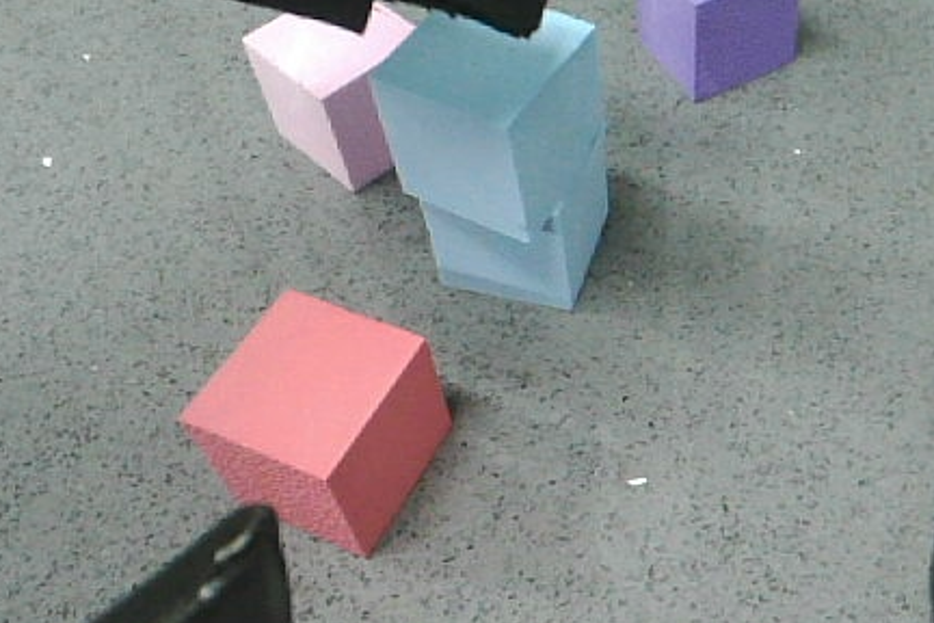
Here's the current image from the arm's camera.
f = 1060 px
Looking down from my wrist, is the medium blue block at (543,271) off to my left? yes
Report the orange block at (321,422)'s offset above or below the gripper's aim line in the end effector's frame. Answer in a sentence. Move 98 millimeters down.
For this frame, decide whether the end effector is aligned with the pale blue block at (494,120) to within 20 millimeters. no
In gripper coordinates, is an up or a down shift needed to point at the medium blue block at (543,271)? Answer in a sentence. It's down.
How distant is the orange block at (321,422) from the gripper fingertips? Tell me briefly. Around 257 millimeters, I'd say.
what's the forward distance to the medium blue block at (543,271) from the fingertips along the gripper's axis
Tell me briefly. 313 millimeters more.
